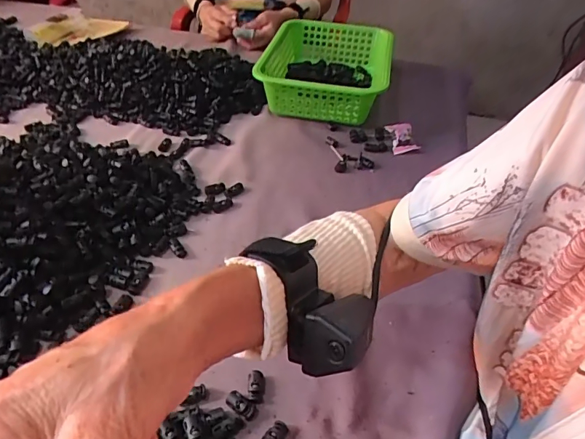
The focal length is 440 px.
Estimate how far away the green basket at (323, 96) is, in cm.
84.2
